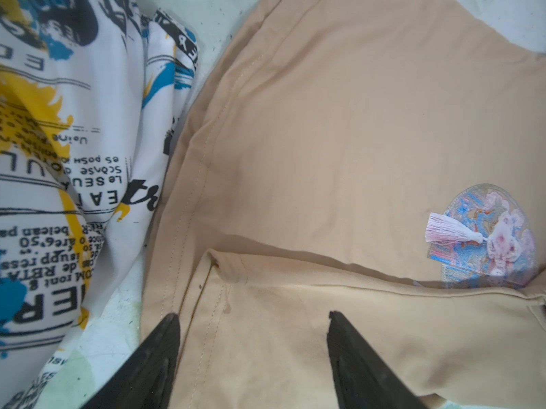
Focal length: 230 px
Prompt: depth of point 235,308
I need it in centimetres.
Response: 15.4 centimetres

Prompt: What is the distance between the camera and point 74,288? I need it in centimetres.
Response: 9.3 centimetres

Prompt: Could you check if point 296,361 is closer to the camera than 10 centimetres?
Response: no

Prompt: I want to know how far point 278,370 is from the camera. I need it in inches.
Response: 6.5 inches

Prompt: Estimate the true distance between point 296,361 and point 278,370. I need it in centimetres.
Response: 1.4 centimetres

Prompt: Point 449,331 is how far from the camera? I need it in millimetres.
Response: 224 millimetres

